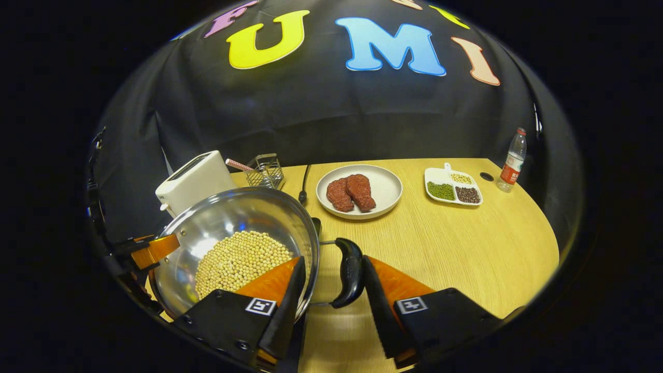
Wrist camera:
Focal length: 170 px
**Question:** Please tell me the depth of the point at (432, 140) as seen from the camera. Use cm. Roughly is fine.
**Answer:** ~51 centimetres

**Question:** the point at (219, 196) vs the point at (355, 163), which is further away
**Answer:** the point at (355, 163)

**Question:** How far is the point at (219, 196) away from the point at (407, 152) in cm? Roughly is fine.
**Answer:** ~59 centimetres

